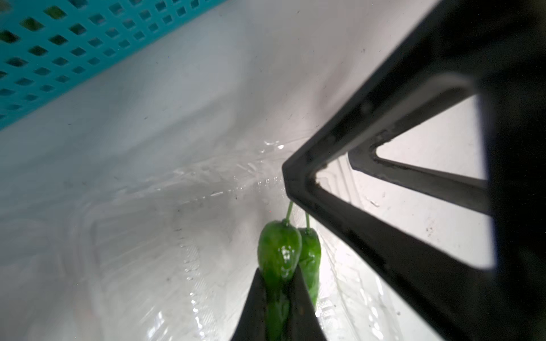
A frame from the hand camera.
- the spot at pixel (245,256) depth: 14 cm
- the spot at pixel (155,210) depth: 13 cm
- the spot at pixel (285,118) depth: 15 cm
